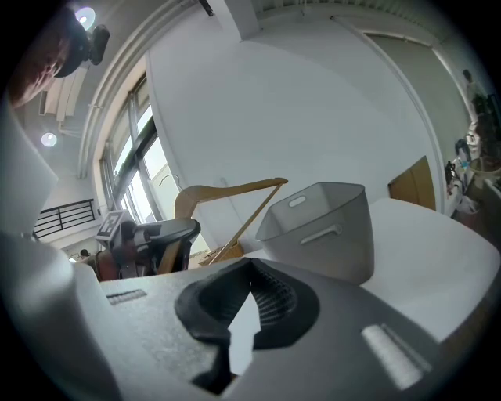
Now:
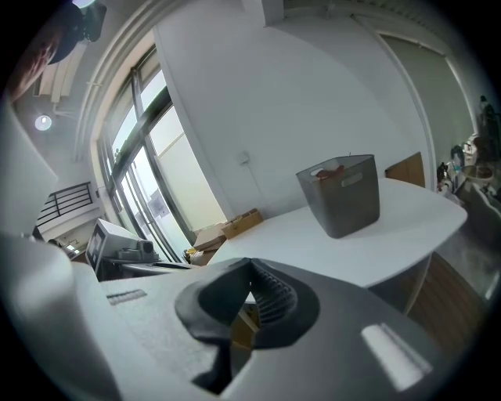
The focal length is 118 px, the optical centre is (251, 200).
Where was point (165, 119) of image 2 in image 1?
[156, 144]
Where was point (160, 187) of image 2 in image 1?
[154, 211]
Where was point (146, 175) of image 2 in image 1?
[141, 197]
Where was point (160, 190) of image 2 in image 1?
[153, 214]
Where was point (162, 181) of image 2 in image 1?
[155, 205]
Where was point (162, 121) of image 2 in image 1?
[153, 147]
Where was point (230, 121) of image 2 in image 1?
[206, 146]
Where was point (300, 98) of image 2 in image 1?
[278, 113]
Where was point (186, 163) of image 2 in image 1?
[175, 188]
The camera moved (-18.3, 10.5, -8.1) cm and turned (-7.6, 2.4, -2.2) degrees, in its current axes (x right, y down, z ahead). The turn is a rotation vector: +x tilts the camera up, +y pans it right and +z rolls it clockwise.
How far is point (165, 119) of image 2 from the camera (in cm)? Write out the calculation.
Match in image 1: (156, 144)
Lens distortion: too large to triangulate
Depth ≈ 127.2 cm
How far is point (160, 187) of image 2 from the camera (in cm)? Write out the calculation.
Match in image 1: (154, 211)
Lens distortion: too large to triangulate
Depth ≈ 147.7 cm
